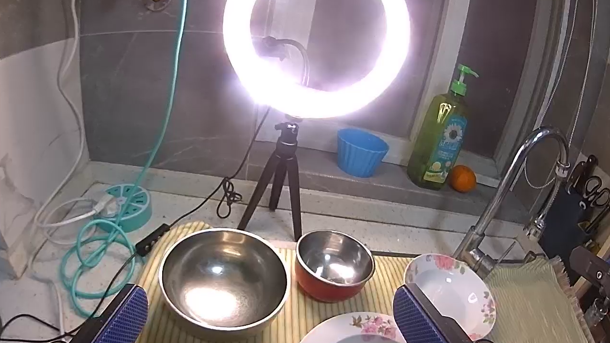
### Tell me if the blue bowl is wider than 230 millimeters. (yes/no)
No.

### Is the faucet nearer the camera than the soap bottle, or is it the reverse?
The faucet.

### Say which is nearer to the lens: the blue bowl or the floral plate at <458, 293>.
The floral plate.

